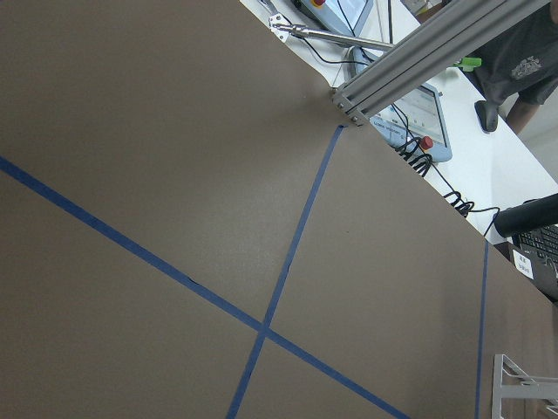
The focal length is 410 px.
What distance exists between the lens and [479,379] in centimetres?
63.9

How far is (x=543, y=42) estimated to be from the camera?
137.0 cm

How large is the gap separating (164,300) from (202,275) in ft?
0.157

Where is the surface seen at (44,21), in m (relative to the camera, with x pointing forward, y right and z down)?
(0.402, -0.235, -0.190)

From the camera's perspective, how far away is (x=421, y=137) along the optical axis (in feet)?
3.025

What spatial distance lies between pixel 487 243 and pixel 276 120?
51.2 centimetres

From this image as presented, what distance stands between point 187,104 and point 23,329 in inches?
11.17

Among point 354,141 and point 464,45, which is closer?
point 464,45

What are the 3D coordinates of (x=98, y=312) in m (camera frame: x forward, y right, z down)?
(0.347, -0.155, 0.087)

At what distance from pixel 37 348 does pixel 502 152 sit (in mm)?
1314

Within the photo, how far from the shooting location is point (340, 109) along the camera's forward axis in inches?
25.10

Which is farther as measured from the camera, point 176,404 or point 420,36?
point 420,36

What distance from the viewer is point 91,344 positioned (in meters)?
0.337

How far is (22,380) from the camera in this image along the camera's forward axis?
301mm

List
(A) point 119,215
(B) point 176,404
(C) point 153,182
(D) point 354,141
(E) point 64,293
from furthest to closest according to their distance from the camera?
(D) point 354,141 → (C) point 153,182 → (A) point 119,215 → (B) point 176,404 → (E) point 64,293

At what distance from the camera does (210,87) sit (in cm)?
50.2

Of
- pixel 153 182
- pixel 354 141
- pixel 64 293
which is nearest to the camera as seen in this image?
pixel 64 293

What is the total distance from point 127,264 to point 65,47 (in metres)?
0.229

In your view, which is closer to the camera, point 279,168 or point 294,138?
point 279,168

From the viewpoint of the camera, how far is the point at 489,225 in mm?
1043

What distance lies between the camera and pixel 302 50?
0.810m

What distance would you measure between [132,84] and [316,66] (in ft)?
1.539

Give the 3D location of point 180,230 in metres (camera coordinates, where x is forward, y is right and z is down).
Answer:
(0.417, -0.101, 0.019)
